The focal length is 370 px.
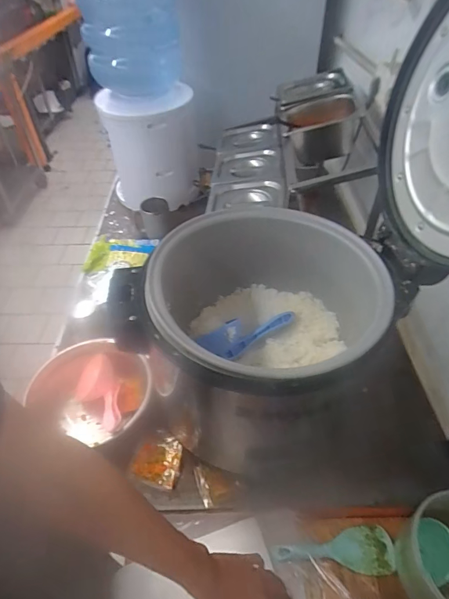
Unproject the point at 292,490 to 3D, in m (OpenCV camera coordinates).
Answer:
(0.112, 0.317, 0.616)

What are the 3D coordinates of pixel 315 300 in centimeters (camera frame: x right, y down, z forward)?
(17.7, 0.2, 72.0)

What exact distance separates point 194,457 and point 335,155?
2.355 feet

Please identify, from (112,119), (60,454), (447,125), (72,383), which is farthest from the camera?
(112,119)

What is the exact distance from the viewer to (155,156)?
108.9cm

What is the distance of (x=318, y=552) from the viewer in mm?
597

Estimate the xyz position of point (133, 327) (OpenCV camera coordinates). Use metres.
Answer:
(-0.127, 0.038, 0.516)

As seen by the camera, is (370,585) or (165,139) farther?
(165,139)

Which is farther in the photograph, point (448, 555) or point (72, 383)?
point (72, 383)

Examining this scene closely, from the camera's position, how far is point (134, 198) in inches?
50.79

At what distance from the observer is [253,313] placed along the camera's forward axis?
74.7cm

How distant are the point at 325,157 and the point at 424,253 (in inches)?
17.73

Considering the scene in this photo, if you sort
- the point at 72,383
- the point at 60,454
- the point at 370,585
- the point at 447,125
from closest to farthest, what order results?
1. the point at 60,454
2. the point at 447,125
3. the point at 370,585
4. the point at 72,383

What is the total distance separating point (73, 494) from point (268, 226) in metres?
0.496

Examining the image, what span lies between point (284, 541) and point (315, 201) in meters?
0.918

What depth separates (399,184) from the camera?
56.2 centimetres

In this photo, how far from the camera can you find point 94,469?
393 mm

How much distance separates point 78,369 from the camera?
0.758m

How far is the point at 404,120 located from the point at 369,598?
71.5 cm

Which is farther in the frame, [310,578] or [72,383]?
[72,383]

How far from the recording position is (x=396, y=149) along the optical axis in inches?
22.15

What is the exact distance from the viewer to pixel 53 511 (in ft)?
1.216

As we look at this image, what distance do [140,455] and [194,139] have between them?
31.82 inches
